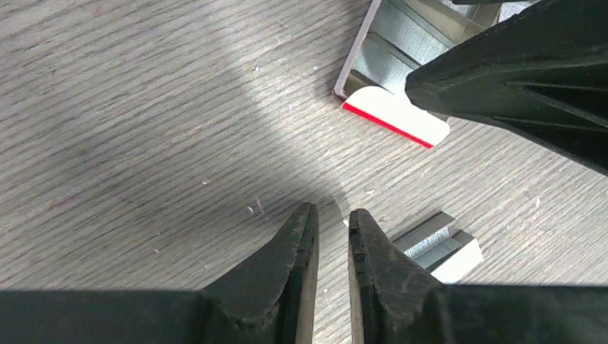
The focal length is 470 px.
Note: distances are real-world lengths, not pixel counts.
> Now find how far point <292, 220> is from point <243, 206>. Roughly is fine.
2 cm.
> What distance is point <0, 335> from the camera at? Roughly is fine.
3 cm.
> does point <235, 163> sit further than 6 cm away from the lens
Yes.
